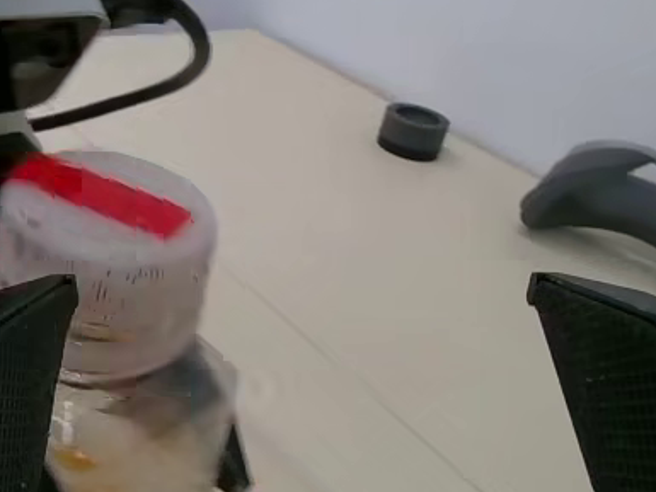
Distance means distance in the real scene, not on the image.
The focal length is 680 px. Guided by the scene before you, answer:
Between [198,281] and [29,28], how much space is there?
0.059m

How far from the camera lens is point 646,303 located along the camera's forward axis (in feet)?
0.285

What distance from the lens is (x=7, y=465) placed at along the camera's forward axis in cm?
7.0

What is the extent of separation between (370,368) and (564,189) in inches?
9.99

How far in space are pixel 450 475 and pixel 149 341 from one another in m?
0.248

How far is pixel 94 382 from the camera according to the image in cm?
12.9

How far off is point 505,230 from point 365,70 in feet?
1.038

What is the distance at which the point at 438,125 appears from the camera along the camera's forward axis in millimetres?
672

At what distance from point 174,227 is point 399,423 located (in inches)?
10.15

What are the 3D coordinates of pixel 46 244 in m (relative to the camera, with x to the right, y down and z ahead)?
(-0.051, 0.000, 0.116)

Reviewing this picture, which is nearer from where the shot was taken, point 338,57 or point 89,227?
point 89,227

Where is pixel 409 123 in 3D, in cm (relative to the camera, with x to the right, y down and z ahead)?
(7.6, -11.7, 65.5)

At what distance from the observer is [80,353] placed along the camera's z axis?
0.409 feet

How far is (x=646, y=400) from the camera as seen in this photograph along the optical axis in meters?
0.081

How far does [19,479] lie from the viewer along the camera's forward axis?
2.91 inches

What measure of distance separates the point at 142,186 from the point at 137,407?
46mm

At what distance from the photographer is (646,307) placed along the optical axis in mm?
85

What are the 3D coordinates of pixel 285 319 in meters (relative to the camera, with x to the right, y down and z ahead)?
(-0.027, 0.044, 0.405)

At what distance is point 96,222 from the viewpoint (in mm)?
123
